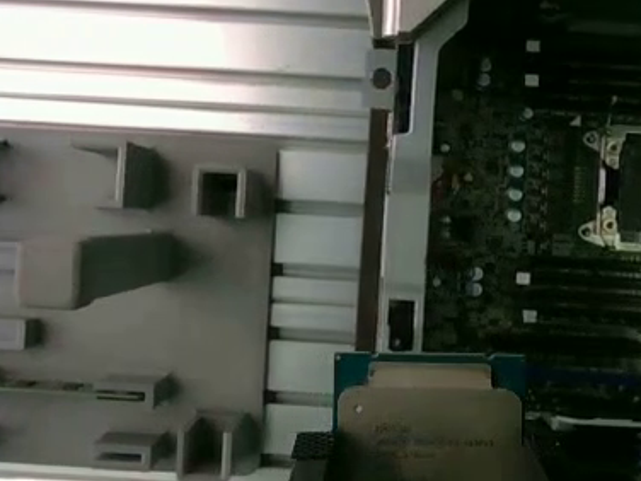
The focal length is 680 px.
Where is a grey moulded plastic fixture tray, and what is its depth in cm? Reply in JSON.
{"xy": [144, 265], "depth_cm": 37.8}
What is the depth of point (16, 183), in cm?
42.1
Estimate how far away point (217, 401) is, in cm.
41.7
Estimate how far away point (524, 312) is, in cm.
39.4
